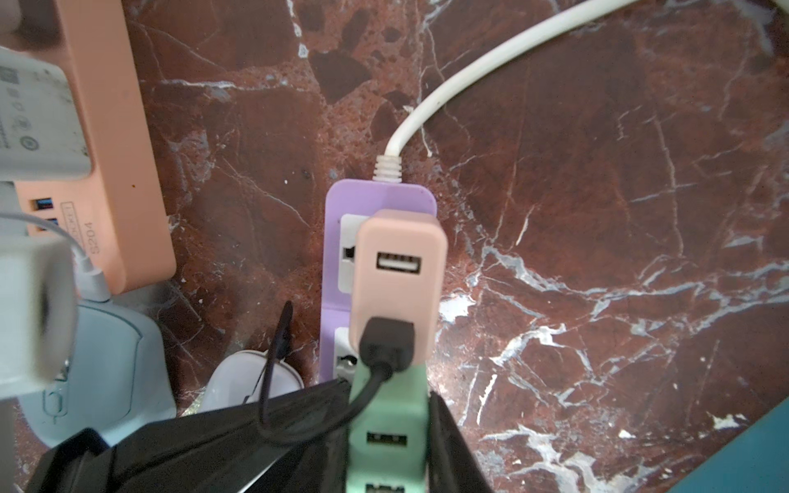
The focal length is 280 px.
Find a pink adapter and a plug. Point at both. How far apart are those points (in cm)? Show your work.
Pink adapter: pixel (396, 277), depth: about 7.8 cm
Plug: pixel (387, 341), depth: about 7.2 cm
Gap across the image: about 1.5 cm
Depth gap = 7.8 - 7.2 = 0.6 cm
Total distance = sqrt(gap across the image^2 + depth gap^2) = sqrt(1.5^2 + 0.6^2) = 1.6 cm
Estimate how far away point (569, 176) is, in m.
0.14
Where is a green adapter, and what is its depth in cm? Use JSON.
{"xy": [388, 418], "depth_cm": 7.7}
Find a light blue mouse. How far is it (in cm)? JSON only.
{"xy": [102, 363], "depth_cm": 13.0}
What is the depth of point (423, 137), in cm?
14.3
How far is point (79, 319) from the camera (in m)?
0.13
